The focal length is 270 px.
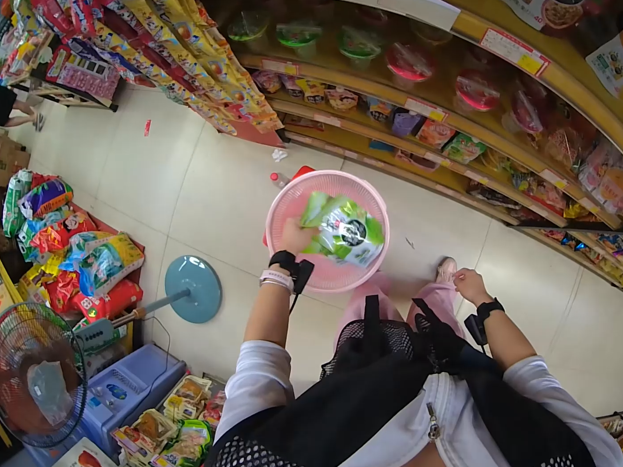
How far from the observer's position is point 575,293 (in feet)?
3.384

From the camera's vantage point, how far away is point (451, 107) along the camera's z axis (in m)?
0.458

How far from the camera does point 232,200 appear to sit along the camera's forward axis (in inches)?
51.80

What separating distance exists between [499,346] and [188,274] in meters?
1.449

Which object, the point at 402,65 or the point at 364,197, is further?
the point at 364,197

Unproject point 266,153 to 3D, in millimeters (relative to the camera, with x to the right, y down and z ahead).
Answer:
(-218, -381, 1252)

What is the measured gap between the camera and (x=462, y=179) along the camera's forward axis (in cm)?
96.5

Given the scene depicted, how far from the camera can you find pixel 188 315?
1.337 meters

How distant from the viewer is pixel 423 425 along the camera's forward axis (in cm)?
16.0

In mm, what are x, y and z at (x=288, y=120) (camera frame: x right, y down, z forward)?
(-104, -483, 1096)

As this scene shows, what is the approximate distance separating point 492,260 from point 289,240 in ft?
3.577

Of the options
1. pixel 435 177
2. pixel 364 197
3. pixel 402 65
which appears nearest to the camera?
pixel 402 65

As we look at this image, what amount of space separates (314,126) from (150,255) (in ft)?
3.719

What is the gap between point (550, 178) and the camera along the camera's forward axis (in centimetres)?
44.6

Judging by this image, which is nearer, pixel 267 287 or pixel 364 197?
pixel 267 287

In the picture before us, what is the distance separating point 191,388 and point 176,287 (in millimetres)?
618

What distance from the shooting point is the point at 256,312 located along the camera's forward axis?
41.5cm

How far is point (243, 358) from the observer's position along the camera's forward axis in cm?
34.6

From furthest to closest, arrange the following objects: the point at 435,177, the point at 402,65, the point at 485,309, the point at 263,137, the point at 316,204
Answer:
1. the point at 263,137
2. the point at 435,177
3. the point at 316,204
4. the point at 485,309
5. the point at 402,65

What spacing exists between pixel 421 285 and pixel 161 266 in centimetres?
137.6

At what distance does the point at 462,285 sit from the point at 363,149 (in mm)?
729

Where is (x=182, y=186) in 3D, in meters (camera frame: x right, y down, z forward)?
(-0.697, -0.251, 1.342)
